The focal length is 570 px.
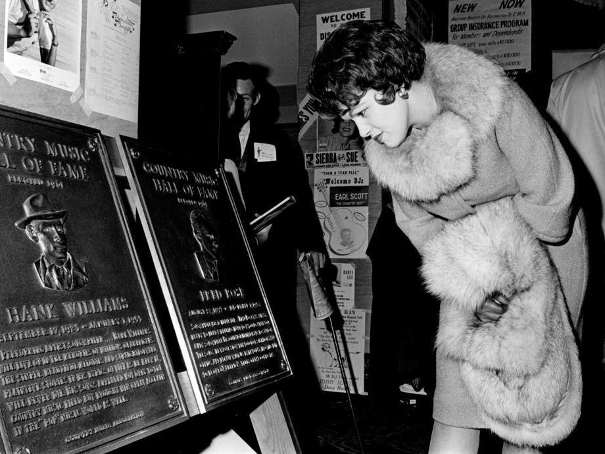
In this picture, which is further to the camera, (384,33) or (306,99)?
(306,99)

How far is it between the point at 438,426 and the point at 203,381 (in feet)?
3.08

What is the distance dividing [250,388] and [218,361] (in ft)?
0.38

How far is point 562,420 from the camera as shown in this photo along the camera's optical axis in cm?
160

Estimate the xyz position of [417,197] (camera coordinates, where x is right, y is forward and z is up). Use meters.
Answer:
(0.34, 1.67, 0.09)

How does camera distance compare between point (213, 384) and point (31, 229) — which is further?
point (213, 384)

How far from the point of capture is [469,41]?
16.0ft

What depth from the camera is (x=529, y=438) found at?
163 centimetres

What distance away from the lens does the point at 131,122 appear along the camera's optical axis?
5.45 ft

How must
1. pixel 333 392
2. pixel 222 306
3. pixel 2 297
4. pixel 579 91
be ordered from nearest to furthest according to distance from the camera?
1. pixel 2 297
2. pixel 222 306
3. pixel 579 91
4. pixel 333 392

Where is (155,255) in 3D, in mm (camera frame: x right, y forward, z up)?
(-336, 1306, -65)

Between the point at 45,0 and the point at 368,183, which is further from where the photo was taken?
the point at 368,183

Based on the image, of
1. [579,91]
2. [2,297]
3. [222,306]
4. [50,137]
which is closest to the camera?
[2,297]

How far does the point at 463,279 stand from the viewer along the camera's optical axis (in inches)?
63.0

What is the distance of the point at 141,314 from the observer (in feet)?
4.03

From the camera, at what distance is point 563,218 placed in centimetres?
158

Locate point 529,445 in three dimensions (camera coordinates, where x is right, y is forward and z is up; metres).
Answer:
(0.66, 1.66, -0.63)

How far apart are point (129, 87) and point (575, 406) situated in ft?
5.11

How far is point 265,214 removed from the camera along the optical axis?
179 cm

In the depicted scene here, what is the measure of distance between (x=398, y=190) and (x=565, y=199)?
452mm

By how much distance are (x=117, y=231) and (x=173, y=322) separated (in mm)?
237

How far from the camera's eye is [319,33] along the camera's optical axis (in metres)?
4.07

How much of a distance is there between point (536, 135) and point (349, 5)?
2835mm
